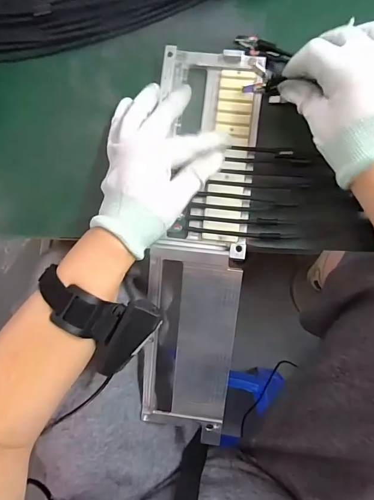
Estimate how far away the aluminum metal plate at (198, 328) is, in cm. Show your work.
Edges: (196, 245), (172, 424)
Physical size ≈ 18.6 cm
Size in the image = √((196 - 172)² + (424 - 245)²) = 181 px
Focal length ≈ 370 px
Depth = focal length × physical size / size in the image = 370 × 18.6 / 181 = 38.0 cm
